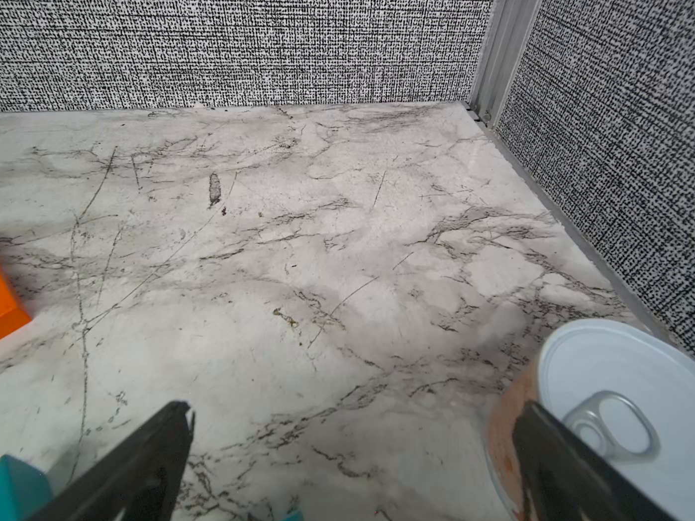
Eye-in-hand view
closest to fingertips between the teal triangle at (7, 492) and the pull-tab can at (653, 410) ... The pull-tab can.
